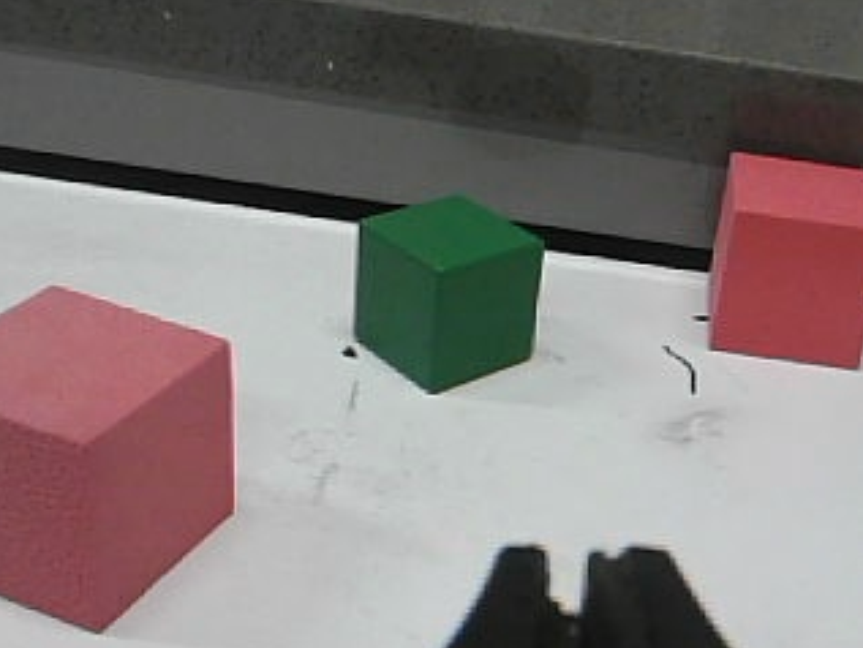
### If the red cube at x=801, y=257 were shoved sideways into the green cube at x=447, y=292, which side of the red cube at x=801, y=257 would take the hit, left or right, as the camera sees it?
left

### If a line-scan sensor read this frame column by column starting from the left edge, which would it capture first, the red cube at x=801, y=257 or the green cube at x=447, y=292?
the green cube

